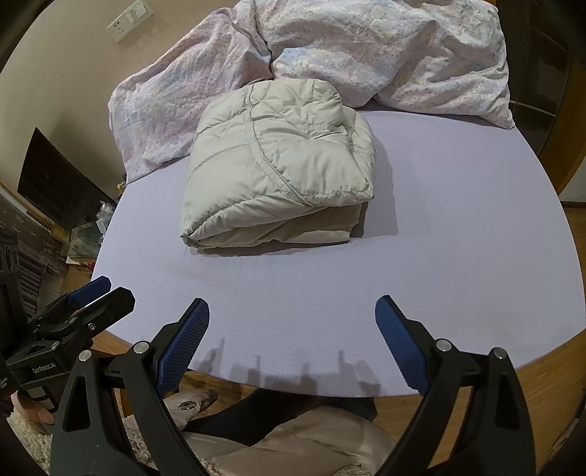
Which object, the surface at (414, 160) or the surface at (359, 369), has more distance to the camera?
The surface at (414, 160)
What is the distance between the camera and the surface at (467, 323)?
~17.2 centimeters
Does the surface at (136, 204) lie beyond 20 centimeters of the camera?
Yes
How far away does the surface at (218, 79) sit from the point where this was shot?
~40.2 centimeters
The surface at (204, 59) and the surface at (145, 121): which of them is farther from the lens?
The surface at (145, 121)
